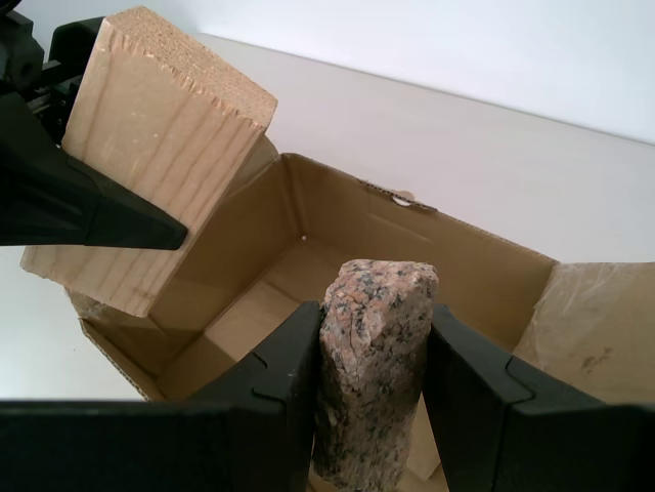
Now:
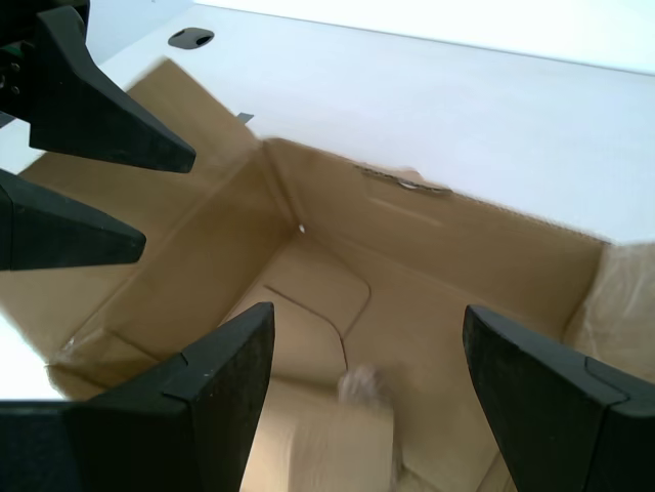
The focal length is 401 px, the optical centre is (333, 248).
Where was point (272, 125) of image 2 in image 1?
[285, 145]
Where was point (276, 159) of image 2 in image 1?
[291, 171]
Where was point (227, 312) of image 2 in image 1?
[231, 302]
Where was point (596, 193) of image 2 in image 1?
[562, 232]
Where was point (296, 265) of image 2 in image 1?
[296, 268]
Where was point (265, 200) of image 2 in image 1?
[276, 206]
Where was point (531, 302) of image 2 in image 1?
[497, 314]
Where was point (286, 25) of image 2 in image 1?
[305, 59]
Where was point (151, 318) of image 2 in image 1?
[168, 295]
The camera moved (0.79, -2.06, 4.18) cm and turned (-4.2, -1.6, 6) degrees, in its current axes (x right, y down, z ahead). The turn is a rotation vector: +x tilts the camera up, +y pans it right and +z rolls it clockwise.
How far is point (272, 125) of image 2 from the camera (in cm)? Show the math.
In image 1: (285, 145)
Lens distortion: small
Without the rotation = (285, 145) rotated by (4.2, 1.6, -6) degrees = (283, 119)
Disparity in x = 283 − 272 = 11 px
Pixels from centre = 283 − 333 = -50 px
Depth = (focal length × move right − pixels from centre × move ahead) ÷ disparity = (401 × 0.79 − (-50) × 4.18) ÷ 11 = (316.79 − (-209)) ÷ 11 = 525.79 ÷ 11 = 47.8 cm
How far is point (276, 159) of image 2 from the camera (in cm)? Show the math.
In image 1: (291, 171)
Lens distortion: small
Without the rotation = (291, 171) rotated by (4.2, 1.6, -6) degrees = (292, 145)
Disparity in x = 292 − 276 = 16 px
Pixels from centre = 292 − 333 = -41 px
Depth = (focal length × move right − pixels from centre × move ahead) ÷ disparity = (401 × 0.79 − (-41) × 4.18) ÷ 16 = (316.79 − (-171.38)) ÷ 16 = 488.17 ÷ 16 = 30.5 cm
